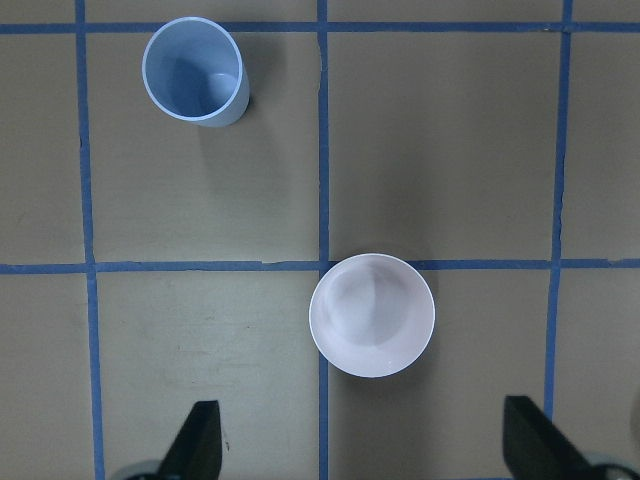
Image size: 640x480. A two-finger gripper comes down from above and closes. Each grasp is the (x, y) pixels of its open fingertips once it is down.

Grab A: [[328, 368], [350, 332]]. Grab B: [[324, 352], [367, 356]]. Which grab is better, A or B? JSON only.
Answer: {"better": "A", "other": "too_narrow"}

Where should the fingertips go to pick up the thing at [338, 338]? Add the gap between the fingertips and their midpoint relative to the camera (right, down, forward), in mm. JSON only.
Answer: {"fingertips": [[385, 322], [446, 322]], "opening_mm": 62, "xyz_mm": [95, 81, 469]}

